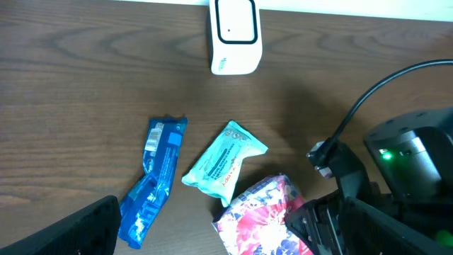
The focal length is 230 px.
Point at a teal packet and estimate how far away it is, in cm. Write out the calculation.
Position in the image: (213, 176)
Opposite edges: (204, 192), (248, 132)
Size in pixels = sqrt((248 - 204)**2 + (192 - 132)**2) = 74 px
Actual size ~ 12.1 cm
Distance = focal length * actual size / size in pixels = 230 * 12.1 / 74 = 37.6 cm
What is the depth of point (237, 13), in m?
0.39
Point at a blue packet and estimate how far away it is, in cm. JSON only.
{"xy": [145, 199], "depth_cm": 30.8}
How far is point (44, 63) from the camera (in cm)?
36.6
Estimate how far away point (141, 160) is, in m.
0.35
